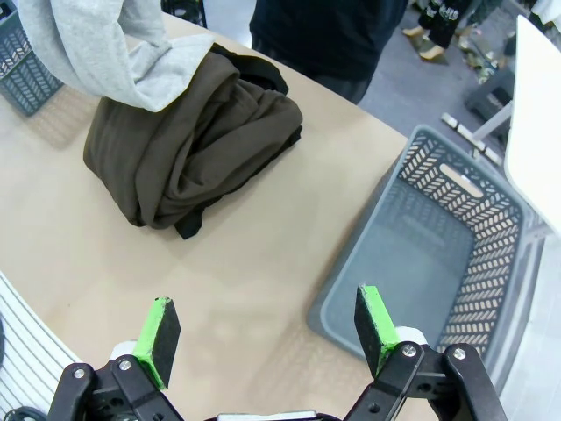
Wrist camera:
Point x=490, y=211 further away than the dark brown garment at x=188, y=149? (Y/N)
Y.
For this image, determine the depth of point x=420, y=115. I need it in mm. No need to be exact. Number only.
1743
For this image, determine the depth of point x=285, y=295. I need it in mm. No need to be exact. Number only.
423
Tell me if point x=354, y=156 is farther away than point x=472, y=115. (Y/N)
N.
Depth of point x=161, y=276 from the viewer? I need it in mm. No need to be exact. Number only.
406
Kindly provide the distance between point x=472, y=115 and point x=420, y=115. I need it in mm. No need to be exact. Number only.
489
